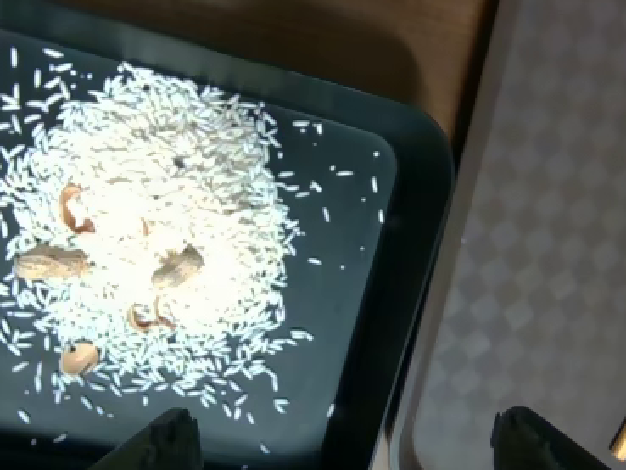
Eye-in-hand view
From the viewpoint of this photo, the loose white rice scraps at (151,258) is 0.220 metres away.
In this image, the depth of pixel (279,372) is roughly 0.242 metres.
In camera coordinates, pixel (487,425) has a depth of 0.258 metres.
Pixel (139,396) is at a depth of 0.235 metres.
